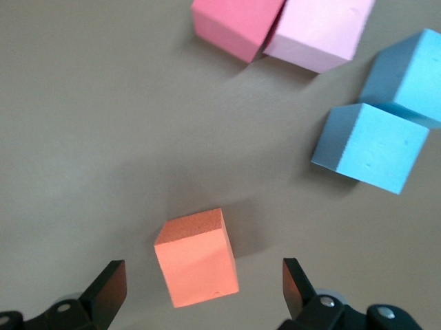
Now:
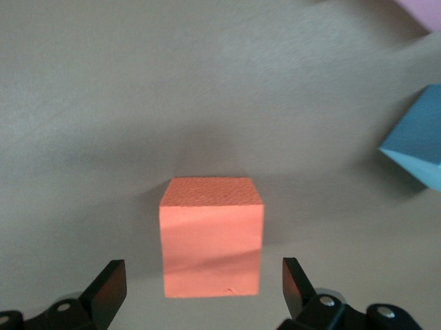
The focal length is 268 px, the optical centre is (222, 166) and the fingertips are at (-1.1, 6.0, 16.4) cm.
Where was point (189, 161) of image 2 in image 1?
[174, 207]
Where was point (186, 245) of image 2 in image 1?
[178, 268]
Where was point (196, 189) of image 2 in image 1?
[180, 226]
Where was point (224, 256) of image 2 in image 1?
[206, 270]
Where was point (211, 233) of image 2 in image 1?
[193, 255]
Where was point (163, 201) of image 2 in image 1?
[157, 241]
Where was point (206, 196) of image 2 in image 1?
[186, 230]
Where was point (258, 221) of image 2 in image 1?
[223, 240]
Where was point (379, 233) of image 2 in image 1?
[335, 224]
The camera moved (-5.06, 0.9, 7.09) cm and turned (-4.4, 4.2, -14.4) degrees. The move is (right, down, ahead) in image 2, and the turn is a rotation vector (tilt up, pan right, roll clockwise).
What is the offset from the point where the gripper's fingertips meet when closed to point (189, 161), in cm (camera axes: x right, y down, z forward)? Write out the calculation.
Match in image 1: (174, 207)
Lens distortion: small
Without the rotation = (174, 207) rotated by (4.4, -4.2, 14.4) degrees = (148, 171)
Shift in x = 148 - 189 = -41 px
Pixels from centre = 148 - 222 = -74 px
Depth = (focal length * move right - pixels from centre * move ahead) / shift = (268 * (-5.06) - (-74) * 7.09) / (-41) = (-1356.08 - (-524.66)) / (-41) = -831.42 / (-41) = 20.3 cm
Right of the camera = (x - centre x) * depth / focal length = (189 - 222) * 20.3 / 268 = -2.5 cm
Down from the camera = (y - centre y) * depth / focal length = (161 - 166) * 20.3 / 268 = -0.4 cm
Offset = (right, down, depth) - fingertips = (-2.5, -0.4, 20.3) - (-1.1, 6.0, 16.4) = (-1.4, -6.4, 3.9) cm
Between the fingers? no
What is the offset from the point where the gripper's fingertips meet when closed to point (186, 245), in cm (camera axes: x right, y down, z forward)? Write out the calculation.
Match in image 1: (178, 268)
Lens distortion: small
Without the rotation = (178, 268) rotated by (4.4, -4.2, 14.4) degrees = (138, 231)
Shift in x = 138 - 186 = -48 px
Pixels from centre = 138 - 222 = -84 px
Depth = (focal length * move right - pixels from centre * move ahead) / shift = (268 * (-5.06) - (-84) * 7.09) / (-48) = (-1356.08 - (-595.56)) / (-48) = -760.52 / (-48) = 15.8 cm
Right of the camera = (x - centre x) * depth / focal length = (186 - 222) * 15.8 / 268 = -2.1 cm
Down from the camera = (y - centre y) * depth / focal length = (245 - 166) * 15.8 / 268 = 4.7 cm
Offset = (right, down, depth) - fingertips = (-2.1, 4.7, 15.8) - (-1.1, 6.0, 16.4) = (-1.0, -1.3, -0.6) cm
Between the fingers? maybe
